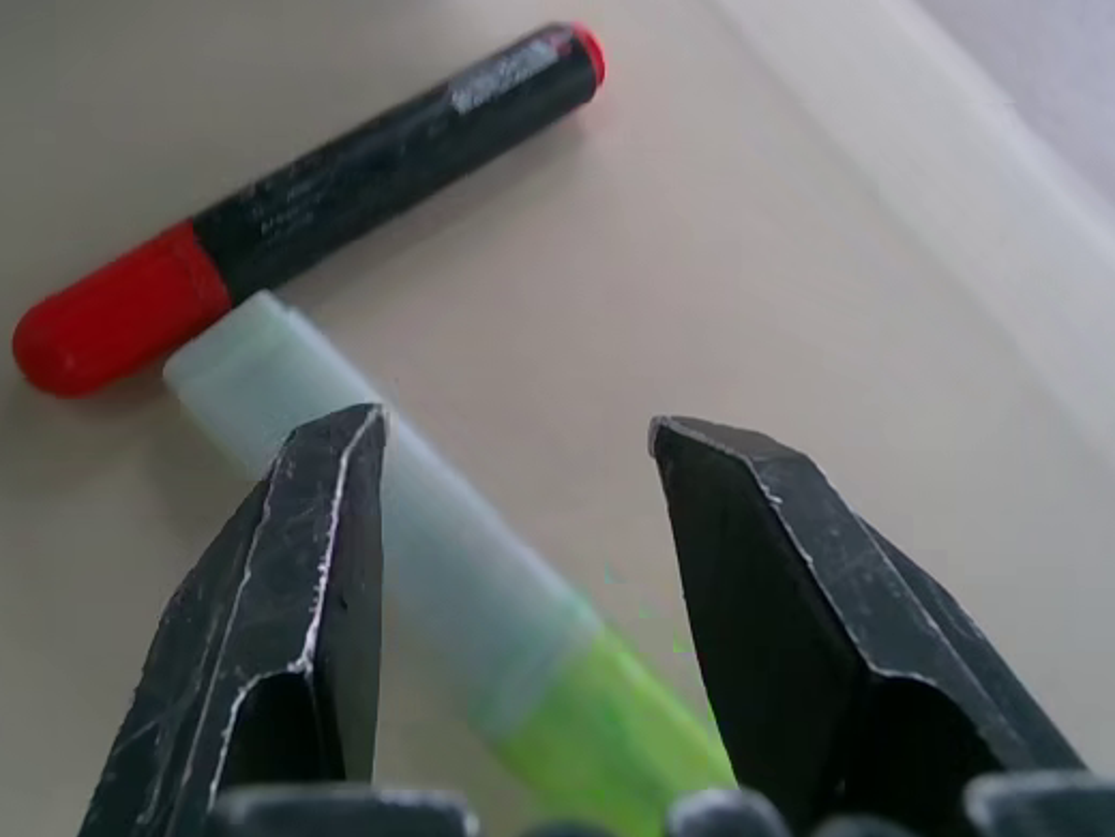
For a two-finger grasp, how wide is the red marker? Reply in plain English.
I'd put it at 0.016 metres.
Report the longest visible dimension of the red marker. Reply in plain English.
Estimated 0.114 metres.
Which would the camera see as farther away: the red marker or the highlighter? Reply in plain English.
The red marker is the more distant one.
